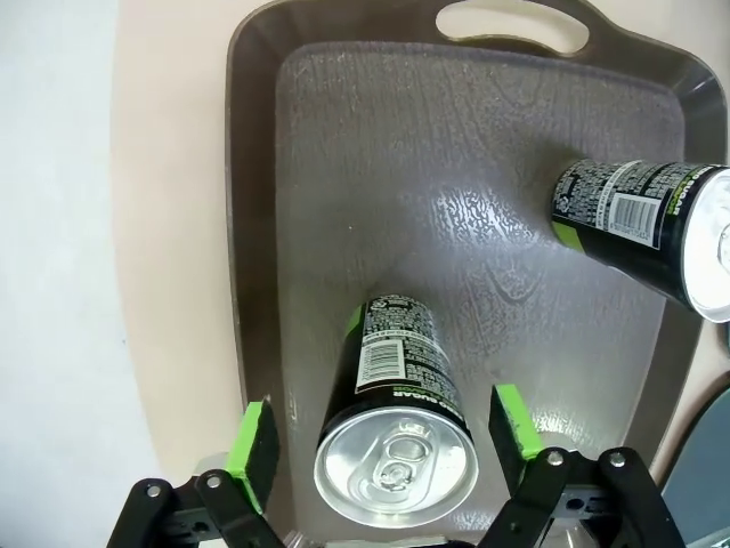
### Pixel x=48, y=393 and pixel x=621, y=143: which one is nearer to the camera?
Pixel x=621, y=143 is nearer.

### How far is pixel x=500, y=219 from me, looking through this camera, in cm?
Roughly 21.3 cm from the viewpoint.

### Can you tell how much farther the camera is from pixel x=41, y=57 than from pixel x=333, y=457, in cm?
7.2 cm, approximately.

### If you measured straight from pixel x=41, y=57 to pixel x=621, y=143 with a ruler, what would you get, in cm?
Straight line: 38.3 cm.

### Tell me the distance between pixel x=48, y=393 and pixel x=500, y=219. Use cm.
~37.1 cm

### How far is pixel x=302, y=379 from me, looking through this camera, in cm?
Looks like 24.3 cm.

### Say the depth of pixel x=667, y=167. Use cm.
Maybe 11.9 cm.

